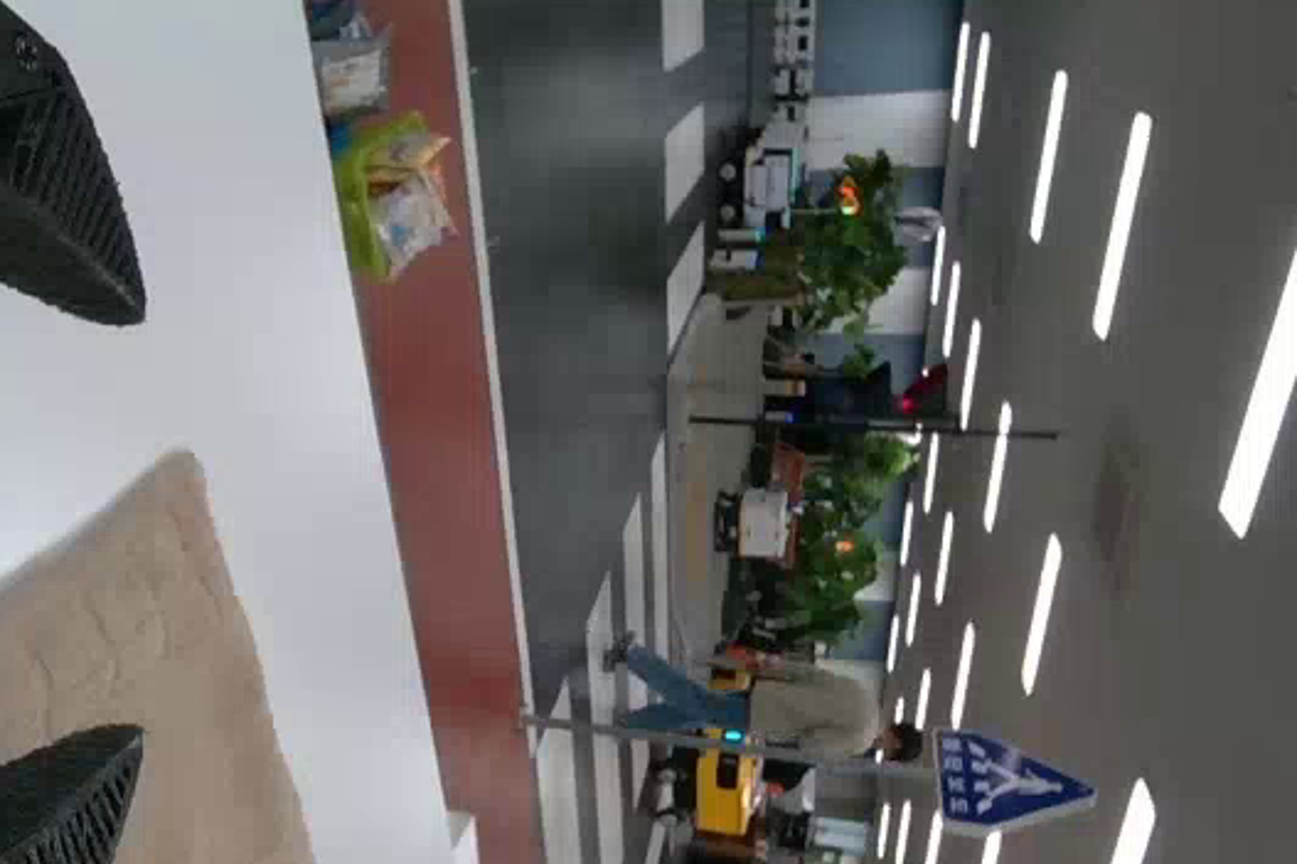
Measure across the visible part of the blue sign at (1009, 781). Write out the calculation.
Real size ≈ 47.8 cm
Edges: (938, 781), (1086, 781)
Size in the image = 1086 − 938 = 148 px
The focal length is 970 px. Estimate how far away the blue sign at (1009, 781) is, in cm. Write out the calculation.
Distance = focal length × real size / size in the image = 970 × 47.8 / 148 = 313.3 cm
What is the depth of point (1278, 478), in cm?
354.7
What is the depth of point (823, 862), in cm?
992.2
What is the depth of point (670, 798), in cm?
764.6
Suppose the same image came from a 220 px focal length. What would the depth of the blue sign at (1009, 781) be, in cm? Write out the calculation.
Distance = focal length × real size / size in the image = 220 × 47.8 / 148 = 71.1 cm
